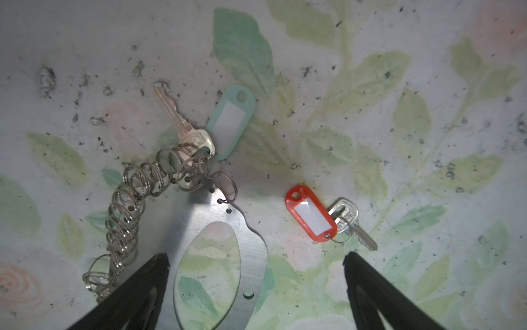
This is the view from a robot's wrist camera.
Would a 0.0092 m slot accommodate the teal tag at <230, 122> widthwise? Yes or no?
no
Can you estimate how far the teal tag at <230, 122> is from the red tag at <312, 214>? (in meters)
0.085
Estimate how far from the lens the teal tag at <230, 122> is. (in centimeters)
12.2
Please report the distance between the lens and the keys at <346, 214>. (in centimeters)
14.1
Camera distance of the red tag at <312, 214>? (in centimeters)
13.6
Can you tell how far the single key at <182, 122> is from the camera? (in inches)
4.8
